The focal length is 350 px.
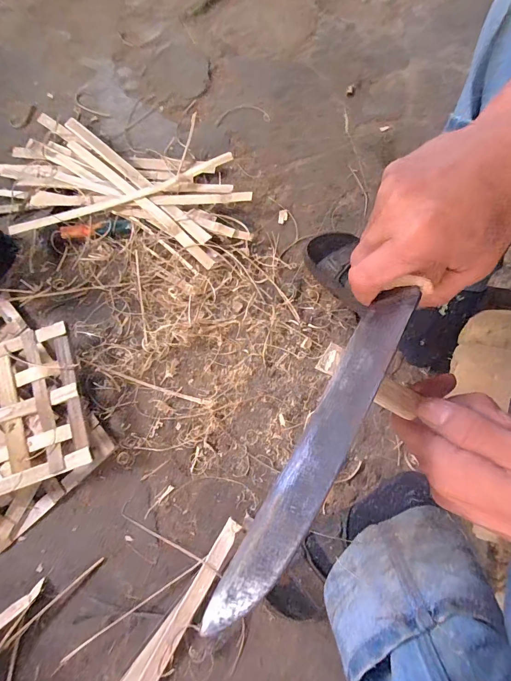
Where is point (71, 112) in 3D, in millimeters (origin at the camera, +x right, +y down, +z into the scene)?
(-385, -477, 726)

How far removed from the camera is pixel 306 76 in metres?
0.748

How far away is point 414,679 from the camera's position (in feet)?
0.848

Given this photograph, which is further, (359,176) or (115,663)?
(359,176)

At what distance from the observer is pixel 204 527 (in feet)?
1.679

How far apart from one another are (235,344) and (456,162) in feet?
1.418

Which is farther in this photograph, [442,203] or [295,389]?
[295,389]

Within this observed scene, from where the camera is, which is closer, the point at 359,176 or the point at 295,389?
the point at 295,389

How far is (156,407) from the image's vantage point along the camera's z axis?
560mm

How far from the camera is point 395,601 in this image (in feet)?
1.027

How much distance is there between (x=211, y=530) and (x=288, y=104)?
82.8 centimetres

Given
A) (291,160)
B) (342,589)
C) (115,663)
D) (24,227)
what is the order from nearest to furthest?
(342,589) < (115,663) < (24,227) < (291,160)

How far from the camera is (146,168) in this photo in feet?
2.212

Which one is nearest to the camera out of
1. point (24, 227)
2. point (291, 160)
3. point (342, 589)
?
point (342, 589)

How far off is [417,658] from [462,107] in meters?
0.512

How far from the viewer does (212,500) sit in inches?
20.65

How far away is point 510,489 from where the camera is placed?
0.542ft

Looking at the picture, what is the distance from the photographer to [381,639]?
29.6 centimetres

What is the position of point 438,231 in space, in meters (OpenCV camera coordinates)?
(0.094, -0.056, 0.179)

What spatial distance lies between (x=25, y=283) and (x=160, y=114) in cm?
43.3

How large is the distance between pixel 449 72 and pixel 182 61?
57.9 centimetres

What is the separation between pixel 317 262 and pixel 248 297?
129 millimetres

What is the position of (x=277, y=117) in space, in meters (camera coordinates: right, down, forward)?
(0.047, -0.466, 0.723)
